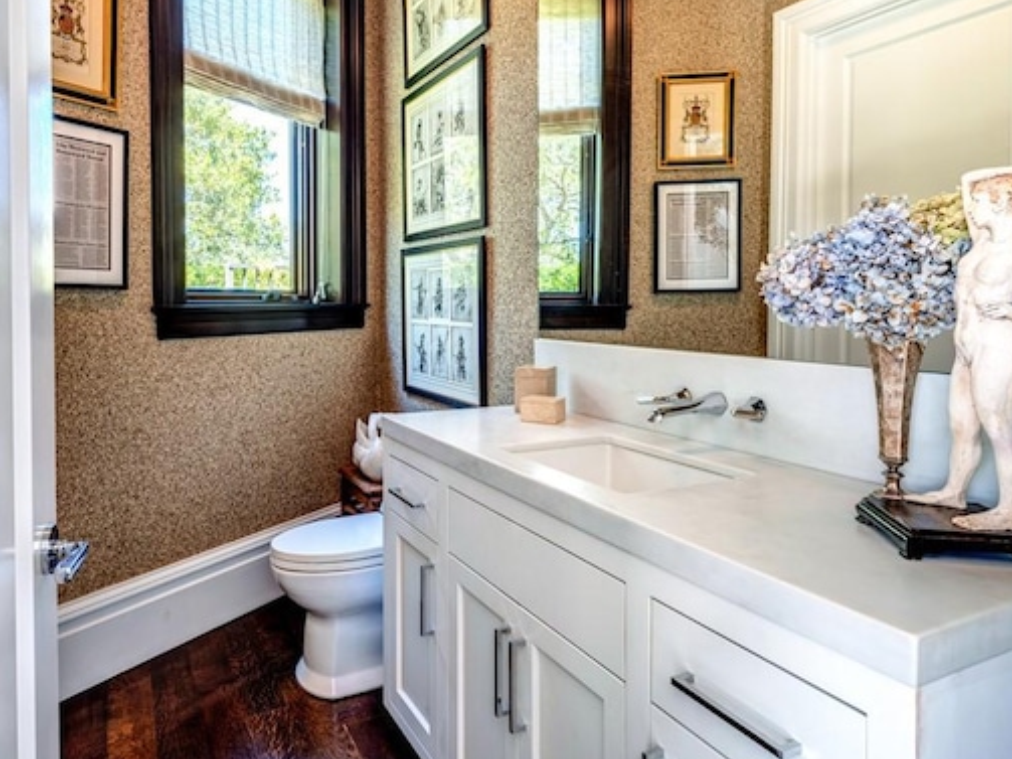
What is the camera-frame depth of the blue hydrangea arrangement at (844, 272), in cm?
83.5
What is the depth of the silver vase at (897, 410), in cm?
87.5
